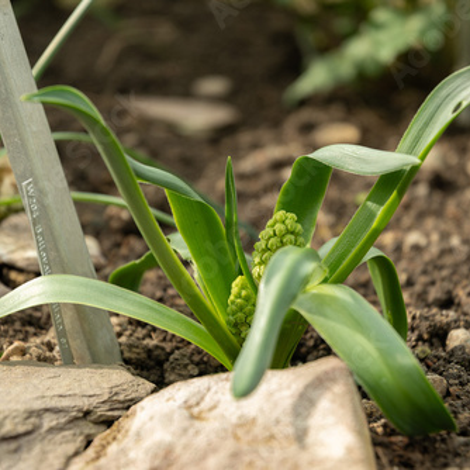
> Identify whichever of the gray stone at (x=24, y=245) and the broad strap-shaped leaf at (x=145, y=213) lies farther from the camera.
the gray stone
